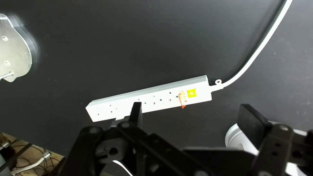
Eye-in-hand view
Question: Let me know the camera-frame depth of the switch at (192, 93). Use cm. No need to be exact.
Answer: 40 centimeters

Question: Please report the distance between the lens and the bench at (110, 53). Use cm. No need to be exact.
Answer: 44 centimeters

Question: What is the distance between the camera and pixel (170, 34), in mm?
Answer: 393 millimeters

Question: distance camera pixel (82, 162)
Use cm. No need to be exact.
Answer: 8 centimeters

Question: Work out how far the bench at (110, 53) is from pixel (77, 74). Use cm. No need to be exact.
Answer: 12 centimeters

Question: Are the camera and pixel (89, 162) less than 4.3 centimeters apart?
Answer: no

